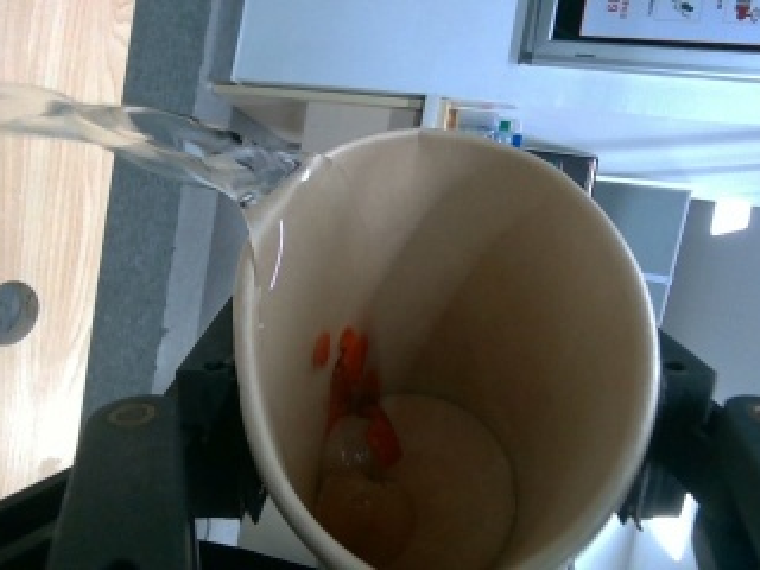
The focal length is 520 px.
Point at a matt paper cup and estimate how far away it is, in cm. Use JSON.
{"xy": [469, 357], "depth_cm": 14.5}
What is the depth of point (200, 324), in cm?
172.6
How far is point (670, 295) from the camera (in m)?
2.004
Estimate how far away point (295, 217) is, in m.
0.089
